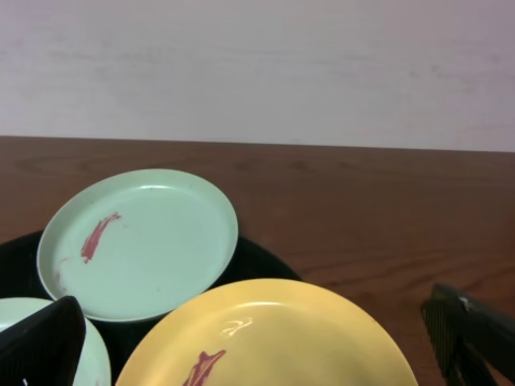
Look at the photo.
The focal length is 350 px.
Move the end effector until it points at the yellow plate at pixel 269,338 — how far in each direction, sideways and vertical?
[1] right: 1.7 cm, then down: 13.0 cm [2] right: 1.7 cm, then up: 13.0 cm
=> [1] right: 1.7 cm, then down: 13.0 cm
